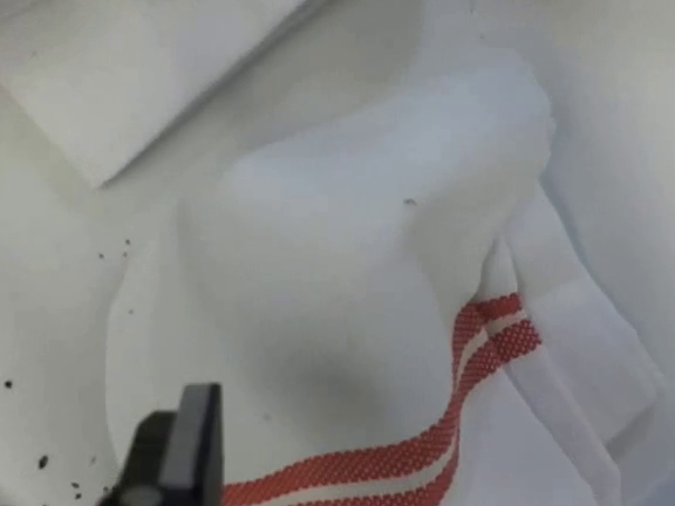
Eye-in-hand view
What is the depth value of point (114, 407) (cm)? 24.1 centimeters
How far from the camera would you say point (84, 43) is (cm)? 22.3 centimeters
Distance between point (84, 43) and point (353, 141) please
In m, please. 0.076 meters
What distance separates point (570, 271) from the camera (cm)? 25.6 centimeters
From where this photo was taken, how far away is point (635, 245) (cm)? 27.3 centimeters
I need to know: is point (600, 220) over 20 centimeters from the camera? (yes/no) Yes
